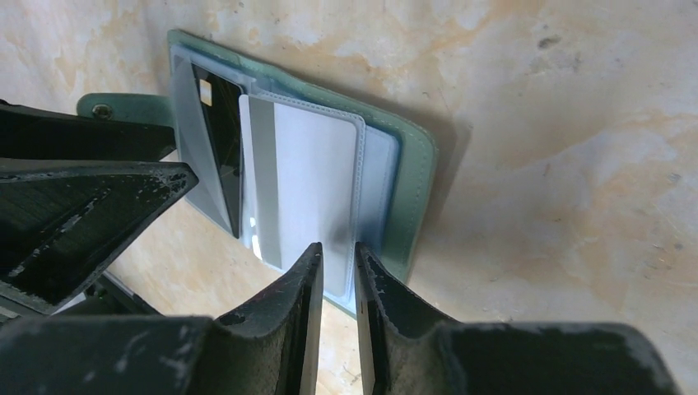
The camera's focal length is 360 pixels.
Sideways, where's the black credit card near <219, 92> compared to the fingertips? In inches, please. About 2.2 in left.
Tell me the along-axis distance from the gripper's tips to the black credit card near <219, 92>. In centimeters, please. It's 6.3 cm.
